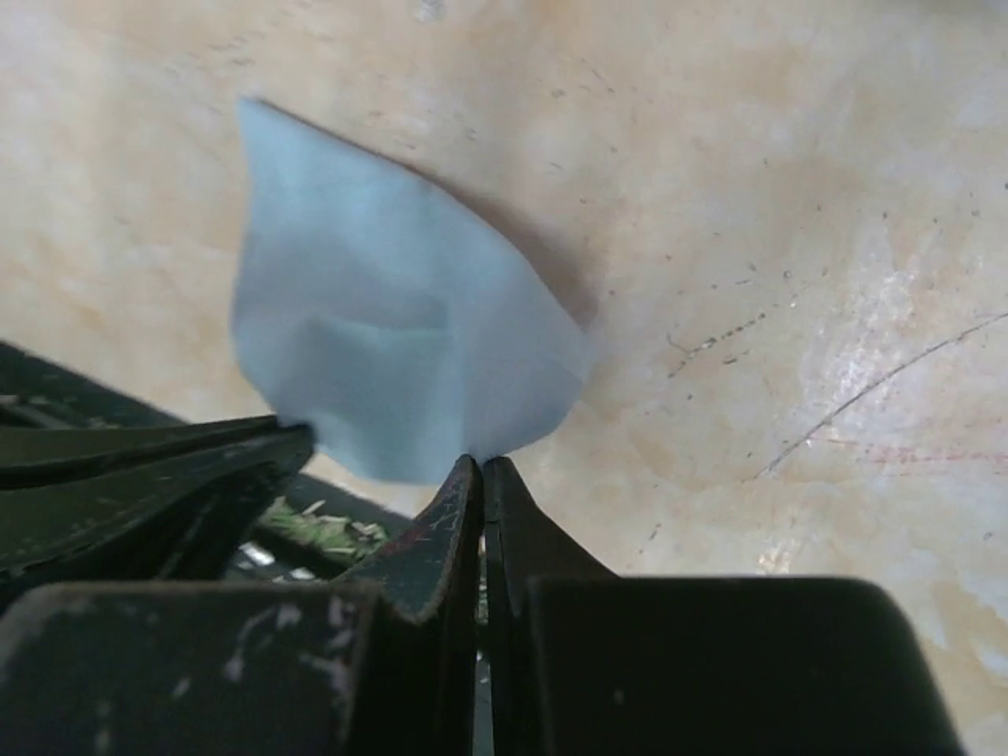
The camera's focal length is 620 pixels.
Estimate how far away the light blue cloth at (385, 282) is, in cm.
19.0
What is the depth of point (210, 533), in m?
0.154
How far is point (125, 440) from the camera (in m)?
0.138
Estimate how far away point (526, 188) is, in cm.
18.6
